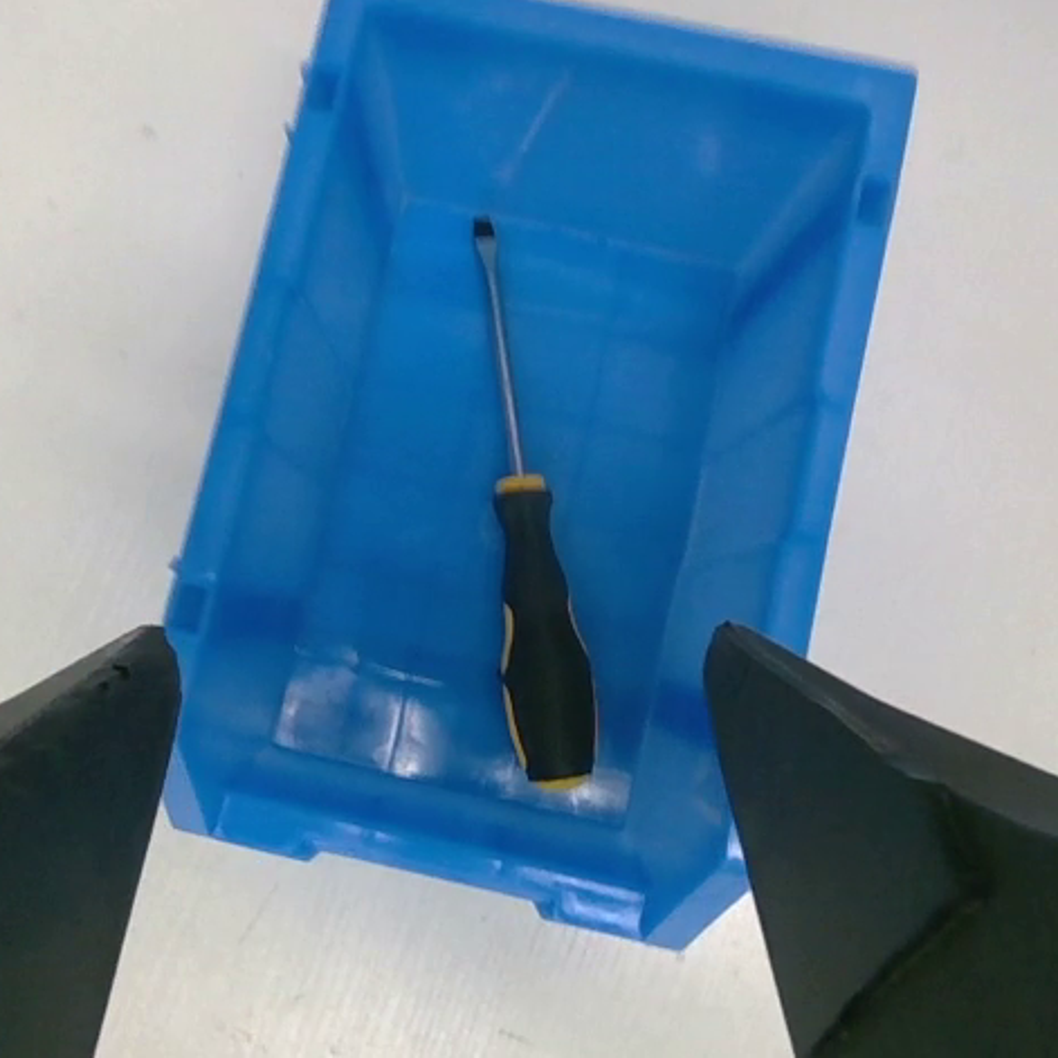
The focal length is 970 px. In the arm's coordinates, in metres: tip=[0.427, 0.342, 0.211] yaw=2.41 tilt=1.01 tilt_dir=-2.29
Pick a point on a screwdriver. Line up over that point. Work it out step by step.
Screwdriver: at (546, 663)
Going straight down, the gripper lands at: (462, 651)
Error right in the image ≈ 0.027 m
Error up in the image ≈ -0.004 m
Image right, in the arm's axes = (cos(yaw), sin(yaw)) = (cos(2.41), sin(2.41)) = (-0.744, 0.668)
Image up, in the arm's axes = (-sin(yaw), cos(yaw)) = (-0.668, -0.744)
Move = error right * image right + error up * image up = 0.027 * (-0.744, 0.668) + (-0.004) * (-0.668, -0.744) = (-0.017, 0.021) m
Target = tip + move = (0.427, 0.342) + (-0.017, 0.021) = (0.410, 0.363) m
Length of the move = sqrt((-0.017)^2 + 0.021^2) = 0.027 m
Already lined up (within 0.02 m)? 0.027 >= 0.02, so no
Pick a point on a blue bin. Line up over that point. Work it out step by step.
Blue bin: at (672, 158)
Going straight down, the gripper lands at: (462, 651)
Error right in the image ≈ 0.064 m
Error up in the image ≈ 0.145 m
Image right, in the arm's axes = (cos(yaw), sin(yaw)) = (cos(2.41), sin(2.41)) = (-0.744, 0.668)
Image up, in the arm's axes = (-sin(yaw), cos(yaw)) = (-0.668, -0.744)
Move = error right * image right + error up * image up = 0.064 * (-0.744, 0.668) + 0.145 * (-0.668, -0.744) = (-0.144, -0.065) m
Target = tip + move = (0.427, 0.342) + (-0.144, -0.065) = (0.283, 0.277) m
Length of the move = sqrt((-0.144)^2 + (-0.065)^2) = 0.158 m
Already lined up (within 0.02 m)? 0.158 >= 0.02, so no
